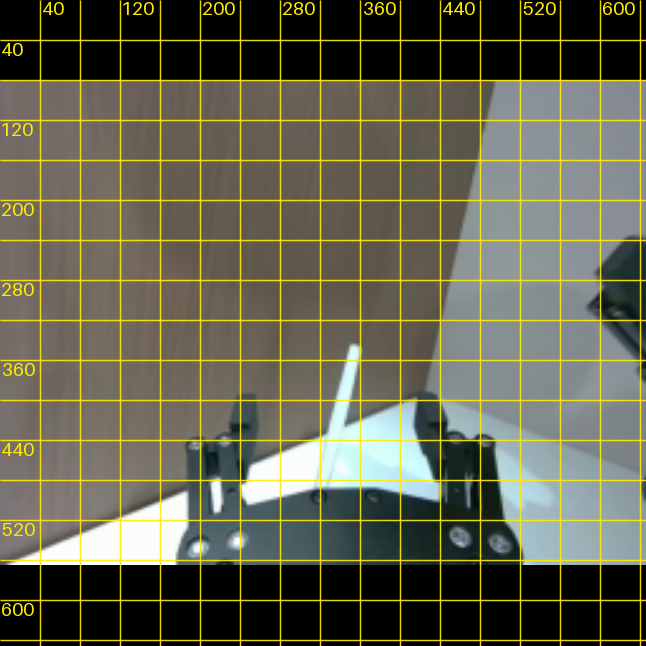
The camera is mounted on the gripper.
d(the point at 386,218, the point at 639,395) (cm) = 43.6
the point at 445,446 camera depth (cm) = 15.4
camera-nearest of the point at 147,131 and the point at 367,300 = point at 147,131
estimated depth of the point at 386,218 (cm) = 51.3
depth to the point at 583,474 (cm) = 54.5
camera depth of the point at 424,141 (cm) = 52.4
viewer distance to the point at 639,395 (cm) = 55.3
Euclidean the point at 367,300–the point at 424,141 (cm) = 22.4
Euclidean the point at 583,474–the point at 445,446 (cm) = 52.7
